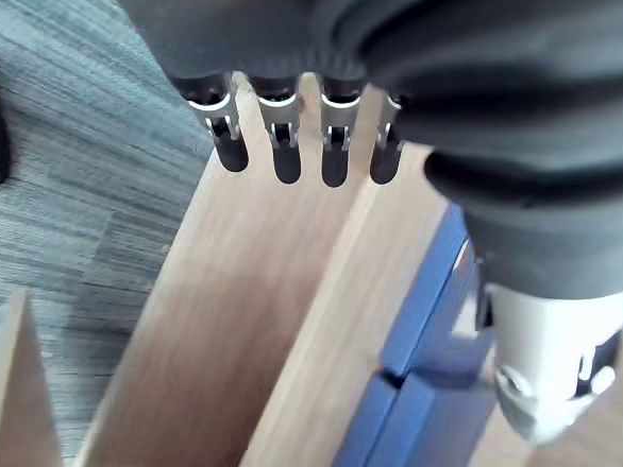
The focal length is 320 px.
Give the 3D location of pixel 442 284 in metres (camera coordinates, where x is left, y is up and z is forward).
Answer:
(-0.154, -0.060, 0.372)

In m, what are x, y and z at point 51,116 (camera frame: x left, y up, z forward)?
(0.399, 0.181, 0.519)

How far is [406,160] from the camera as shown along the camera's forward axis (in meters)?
0.32

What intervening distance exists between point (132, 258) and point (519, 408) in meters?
0.69

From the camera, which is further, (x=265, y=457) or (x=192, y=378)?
(x=192, y=378)

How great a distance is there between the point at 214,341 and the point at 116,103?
482 mm

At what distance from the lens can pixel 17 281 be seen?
0.55 m

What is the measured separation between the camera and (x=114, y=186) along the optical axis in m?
0.59

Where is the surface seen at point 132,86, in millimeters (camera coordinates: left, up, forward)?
(302, 249, 568)

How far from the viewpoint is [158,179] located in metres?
0.63

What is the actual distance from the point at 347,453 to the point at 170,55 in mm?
437

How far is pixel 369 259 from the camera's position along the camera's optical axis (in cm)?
32.7

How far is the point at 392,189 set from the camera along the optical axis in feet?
1.04

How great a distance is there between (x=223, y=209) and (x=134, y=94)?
9.48 inches

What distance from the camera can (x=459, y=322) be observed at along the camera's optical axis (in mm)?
398

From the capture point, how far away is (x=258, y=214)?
0.68 metres

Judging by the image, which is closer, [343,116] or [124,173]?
[343,116]

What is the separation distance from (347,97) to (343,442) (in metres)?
0.40

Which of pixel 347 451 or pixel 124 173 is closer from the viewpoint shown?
pixel 347 451

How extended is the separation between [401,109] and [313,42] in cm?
2.1

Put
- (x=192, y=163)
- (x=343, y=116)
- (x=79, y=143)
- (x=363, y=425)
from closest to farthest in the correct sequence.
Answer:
(x=343, y=116)
(x=363, y=425)
(x=79, y=143)
(x=192, y=163)

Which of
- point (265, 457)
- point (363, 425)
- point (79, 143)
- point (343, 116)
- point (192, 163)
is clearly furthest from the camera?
point (192, 163)

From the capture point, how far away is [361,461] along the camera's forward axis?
368 mm
